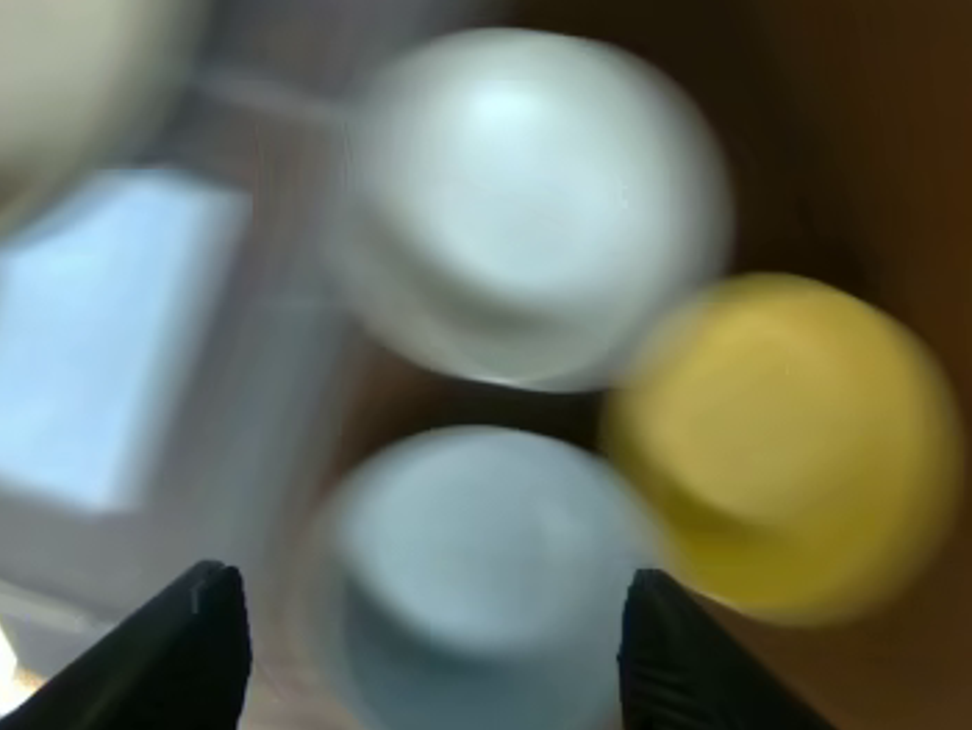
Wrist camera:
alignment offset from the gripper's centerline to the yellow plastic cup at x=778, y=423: right: 144 mm, down: 124 mm
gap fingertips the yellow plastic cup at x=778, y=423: 310 mm
